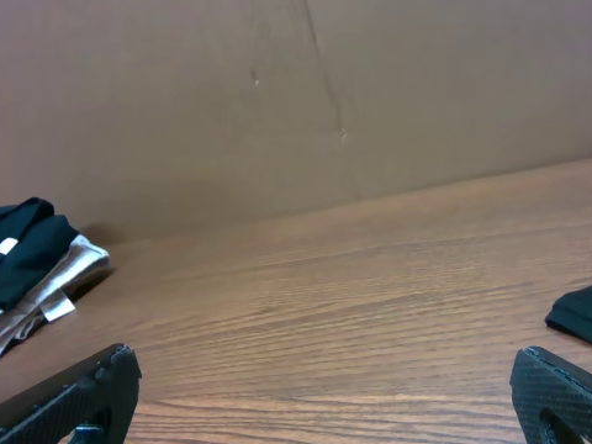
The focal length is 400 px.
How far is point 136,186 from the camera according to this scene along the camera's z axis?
0.730 meters

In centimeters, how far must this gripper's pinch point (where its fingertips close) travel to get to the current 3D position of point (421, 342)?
27.2

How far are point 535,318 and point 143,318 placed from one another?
0.447 metres

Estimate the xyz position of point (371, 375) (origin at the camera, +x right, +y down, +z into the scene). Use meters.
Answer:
(0.063, 0.126, 0.324)

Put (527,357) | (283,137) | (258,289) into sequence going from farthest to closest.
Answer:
(283,137)
(258,289)
(527,357)

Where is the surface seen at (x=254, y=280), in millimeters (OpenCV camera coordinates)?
(-52, 76, 524)

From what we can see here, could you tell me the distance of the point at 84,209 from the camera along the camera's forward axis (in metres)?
0.787

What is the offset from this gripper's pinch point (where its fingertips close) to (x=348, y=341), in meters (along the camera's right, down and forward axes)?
(0.042, 0.076, 0.274)

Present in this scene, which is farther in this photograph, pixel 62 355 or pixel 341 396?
pixel 62 355

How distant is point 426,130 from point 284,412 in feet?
1.366

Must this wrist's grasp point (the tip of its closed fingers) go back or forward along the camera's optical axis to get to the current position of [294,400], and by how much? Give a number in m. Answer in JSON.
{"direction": "forward", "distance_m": 0.235}

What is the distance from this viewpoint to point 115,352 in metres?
0.089

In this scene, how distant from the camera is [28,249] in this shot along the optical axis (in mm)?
598

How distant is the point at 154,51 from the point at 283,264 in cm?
35.9

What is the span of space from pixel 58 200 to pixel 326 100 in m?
0.557

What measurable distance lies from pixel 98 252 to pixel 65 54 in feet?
1.013

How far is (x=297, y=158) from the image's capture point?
24.65 inches

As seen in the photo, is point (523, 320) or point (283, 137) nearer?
point (523, 320)

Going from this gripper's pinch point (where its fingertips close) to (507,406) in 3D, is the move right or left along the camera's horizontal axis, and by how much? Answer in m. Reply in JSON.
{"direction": "right", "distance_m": 0.138}

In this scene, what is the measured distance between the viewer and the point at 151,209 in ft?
2.456

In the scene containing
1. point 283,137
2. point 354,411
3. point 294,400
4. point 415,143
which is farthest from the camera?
point 283,137

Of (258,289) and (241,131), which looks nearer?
(258,289)

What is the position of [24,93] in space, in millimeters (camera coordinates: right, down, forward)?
(-441, -210, 678)

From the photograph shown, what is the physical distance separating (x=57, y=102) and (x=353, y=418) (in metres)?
0.666

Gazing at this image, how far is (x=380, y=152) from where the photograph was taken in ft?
1.936

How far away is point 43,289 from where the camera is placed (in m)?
0.598

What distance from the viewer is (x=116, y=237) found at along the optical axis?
2.649 ft
